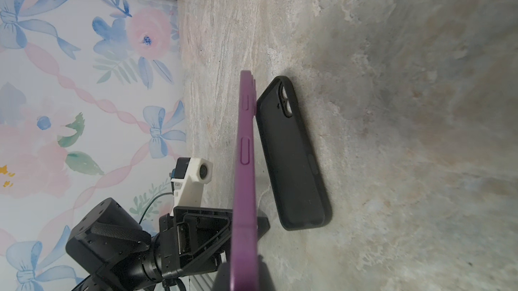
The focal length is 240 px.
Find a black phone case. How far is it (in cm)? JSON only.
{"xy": [304, 211], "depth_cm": 24.7}
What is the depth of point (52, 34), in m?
0.603
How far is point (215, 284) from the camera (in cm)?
8.0
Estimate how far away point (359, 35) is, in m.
0.186
